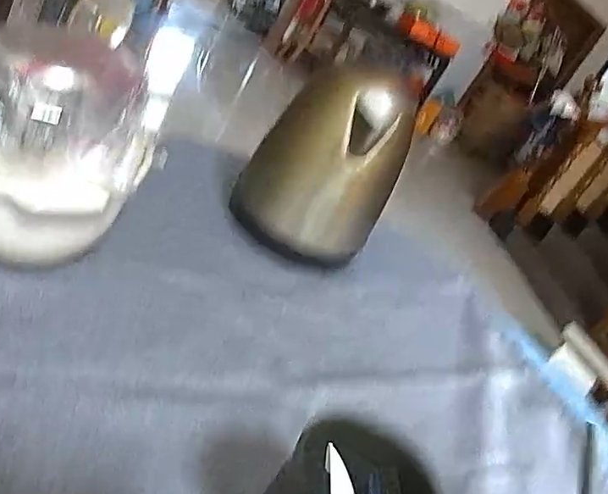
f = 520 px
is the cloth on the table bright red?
No, it's a greyish blue.
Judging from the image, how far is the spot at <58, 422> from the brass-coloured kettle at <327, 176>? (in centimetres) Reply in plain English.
Taking depth into account, the spot at <58, 422> and the brass-coloured kettle at <327, 176> are 32 centimeters apart.
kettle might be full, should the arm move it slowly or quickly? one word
Slowly
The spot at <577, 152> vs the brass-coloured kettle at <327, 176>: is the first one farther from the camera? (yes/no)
Yes.
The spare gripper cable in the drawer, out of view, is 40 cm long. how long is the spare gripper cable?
The spare gripper cable is 40 cm long.
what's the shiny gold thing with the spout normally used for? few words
Boiling water
